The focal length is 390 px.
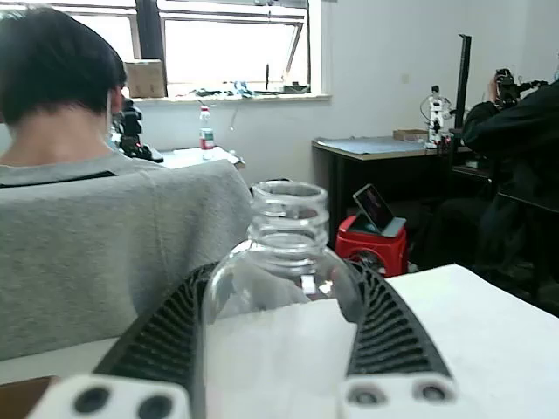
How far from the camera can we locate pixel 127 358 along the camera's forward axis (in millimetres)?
84

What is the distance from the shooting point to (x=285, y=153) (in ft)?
9.170

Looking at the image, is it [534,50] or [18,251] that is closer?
[18,251]

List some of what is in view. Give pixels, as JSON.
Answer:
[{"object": "open bottle", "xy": [285, 231]}]

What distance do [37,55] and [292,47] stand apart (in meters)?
2.463

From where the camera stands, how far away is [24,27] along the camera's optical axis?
1.532 ft

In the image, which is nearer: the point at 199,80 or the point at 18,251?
the point at 18,251

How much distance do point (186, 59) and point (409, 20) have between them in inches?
64.09

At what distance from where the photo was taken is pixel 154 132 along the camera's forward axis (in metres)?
2.458

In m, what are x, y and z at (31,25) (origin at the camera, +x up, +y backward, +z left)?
(0.221, -0.469, 0.306)

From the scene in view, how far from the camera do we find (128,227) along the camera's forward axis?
1.526ft

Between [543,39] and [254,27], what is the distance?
2195 millimetres

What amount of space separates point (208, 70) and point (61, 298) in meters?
2.375

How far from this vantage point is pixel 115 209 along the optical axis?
0.457 metres

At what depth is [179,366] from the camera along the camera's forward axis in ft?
0.283

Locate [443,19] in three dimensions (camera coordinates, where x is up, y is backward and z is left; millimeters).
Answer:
(1428, -2966, -1175)

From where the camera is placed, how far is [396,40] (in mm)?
2887
